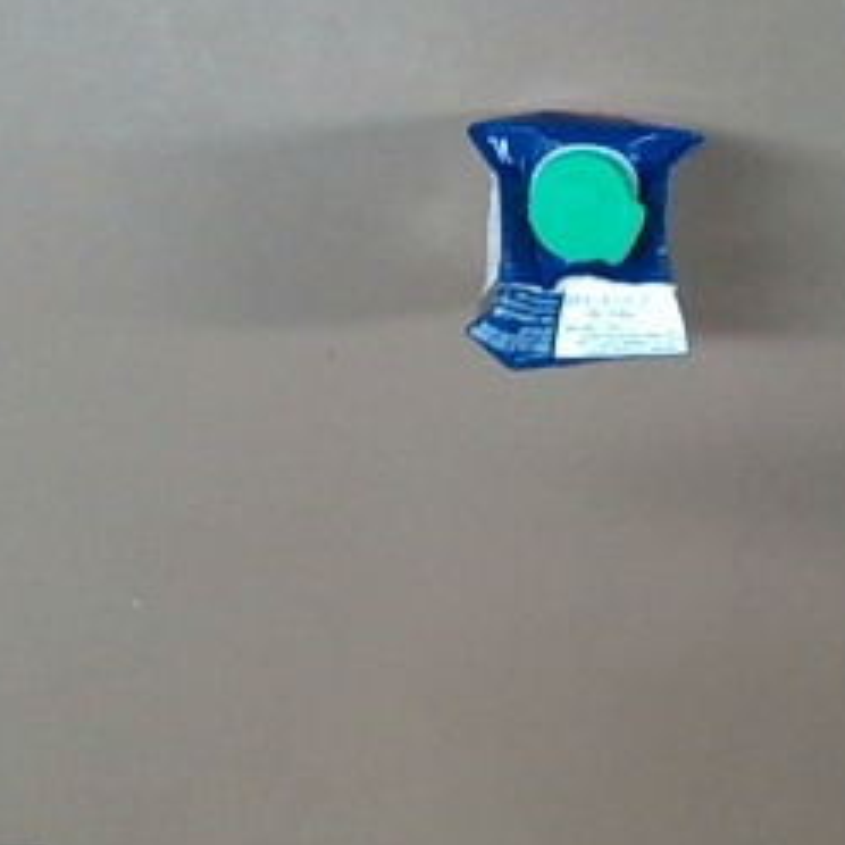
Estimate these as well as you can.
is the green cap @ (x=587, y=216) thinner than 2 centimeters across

no

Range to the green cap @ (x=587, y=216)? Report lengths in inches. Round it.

The green cap @ (x=587, y=216) sits 15 inches from the camera.

